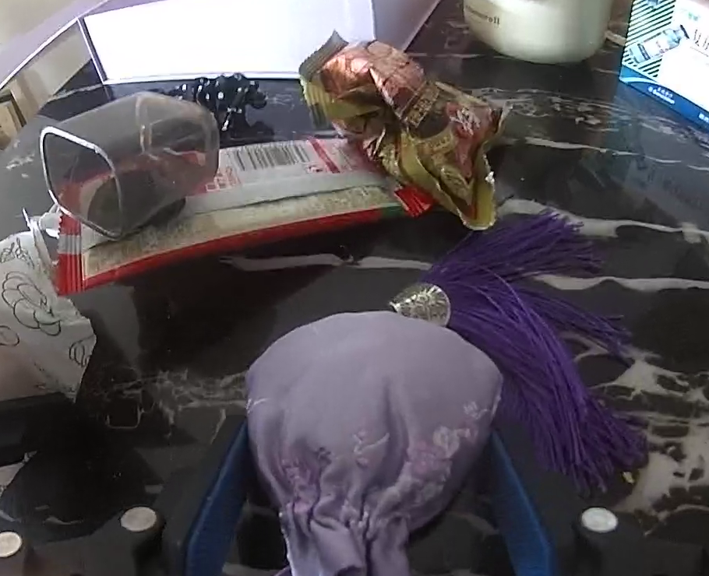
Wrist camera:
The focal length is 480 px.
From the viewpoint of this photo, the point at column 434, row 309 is 5.9 inches away.
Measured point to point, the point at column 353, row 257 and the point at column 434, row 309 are 1.6 inches apart.
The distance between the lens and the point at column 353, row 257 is 6.9 inches.
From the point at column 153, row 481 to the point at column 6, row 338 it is 2.5 inches.
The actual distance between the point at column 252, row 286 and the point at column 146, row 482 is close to 3.1 inches.
